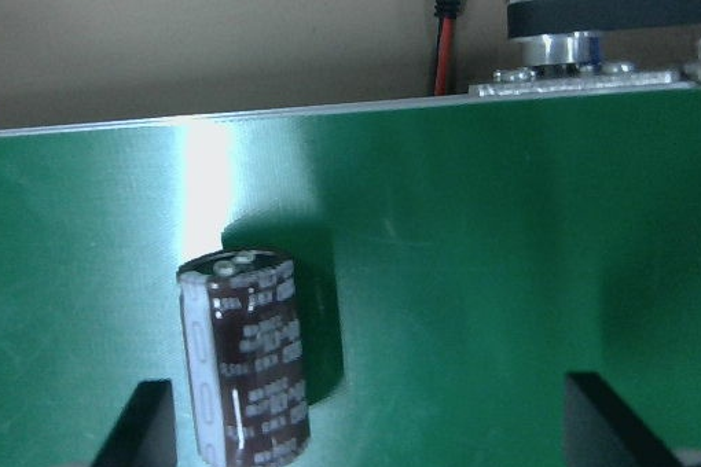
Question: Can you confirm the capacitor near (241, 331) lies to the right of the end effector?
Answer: no

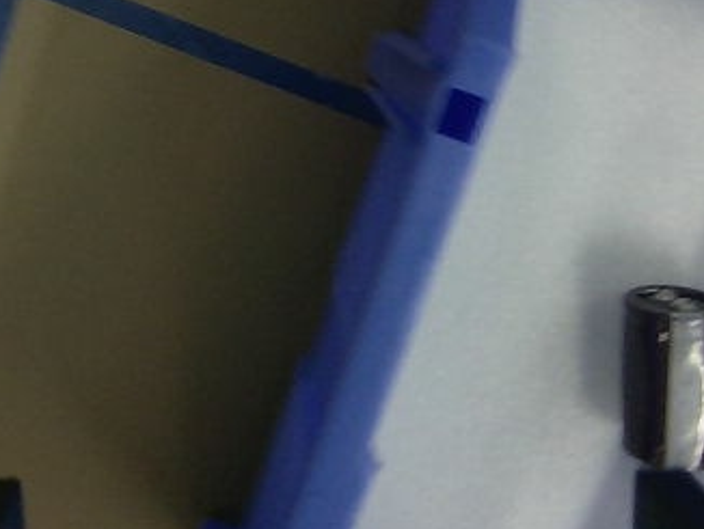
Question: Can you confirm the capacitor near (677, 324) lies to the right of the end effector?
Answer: yes

